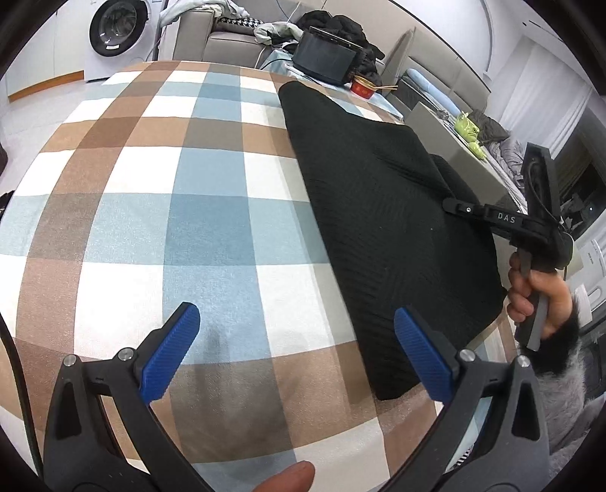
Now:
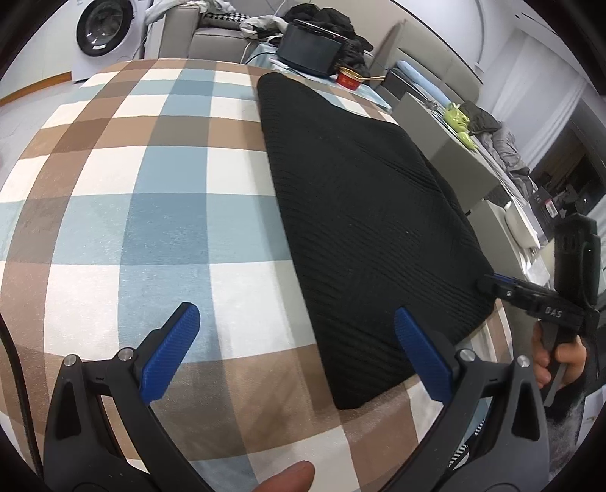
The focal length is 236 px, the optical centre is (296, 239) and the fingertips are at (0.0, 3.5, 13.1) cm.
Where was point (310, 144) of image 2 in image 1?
[339, 153]
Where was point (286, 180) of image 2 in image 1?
[318, 187]
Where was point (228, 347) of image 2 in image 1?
[278, 345]
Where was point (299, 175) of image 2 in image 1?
[332, 183]
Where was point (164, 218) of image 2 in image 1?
[206, 219]
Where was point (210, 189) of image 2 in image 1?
[249, 192]
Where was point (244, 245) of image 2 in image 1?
[285, 249]
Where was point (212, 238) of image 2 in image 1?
[256, 241]
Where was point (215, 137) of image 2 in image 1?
[248, 142]
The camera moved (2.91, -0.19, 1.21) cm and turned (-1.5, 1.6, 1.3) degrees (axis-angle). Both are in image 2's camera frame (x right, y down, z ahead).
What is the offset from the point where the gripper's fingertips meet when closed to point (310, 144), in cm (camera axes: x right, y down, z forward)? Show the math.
Match in image 1: (339, 153)
Lens distortion: too large to triangulate
Estimated depth ≈ 25.8 cm
Right of the camera ≈ 1.6 cm
Down from the camera ≈ -11.1 cm
From the fingertips = (right, down, depth) - fingertips = (1.6, -11.1, 25.8) - (0.0, 3.5, 13.1) = (1.6, -14.6, 12.7) cm
Would closing now pinch that exact spot? no
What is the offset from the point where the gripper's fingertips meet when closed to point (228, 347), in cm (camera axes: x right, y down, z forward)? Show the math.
Match in image 1: (278, 345)
Lens distortion: too large to triangulate
Estimated depth ≈ 14.2 cm
Right of the camera ≈ -4.6 cm
Down from the camera ≈ 7.3 cm
From the fingertips = (right, down, depth) - fingertips = (-4.6, 7.3, 14.2) - (0.0, 3.5, 13.1) = (-4.6, 3.8, 1.1) cm
Would closing now pinch that exact spot? no
